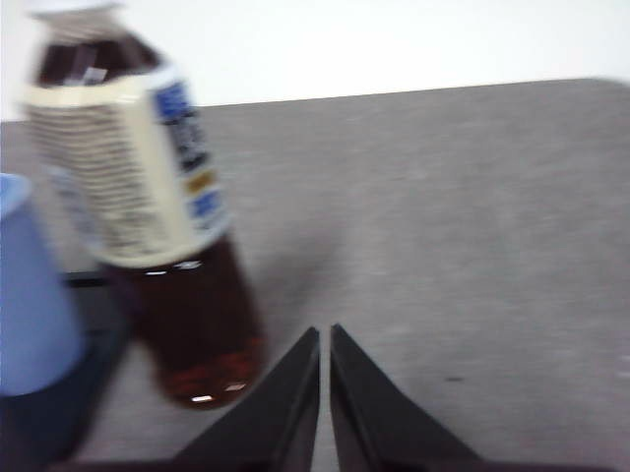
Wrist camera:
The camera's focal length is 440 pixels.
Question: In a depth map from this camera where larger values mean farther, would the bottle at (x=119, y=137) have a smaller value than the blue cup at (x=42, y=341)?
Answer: yes

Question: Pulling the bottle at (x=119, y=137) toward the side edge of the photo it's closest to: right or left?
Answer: left

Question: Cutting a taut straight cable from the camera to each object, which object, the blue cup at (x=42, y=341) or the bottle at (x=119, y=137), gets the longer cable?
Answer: the blue cup

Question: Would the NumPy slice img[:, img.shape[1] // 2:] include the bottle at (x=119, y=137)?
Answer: no

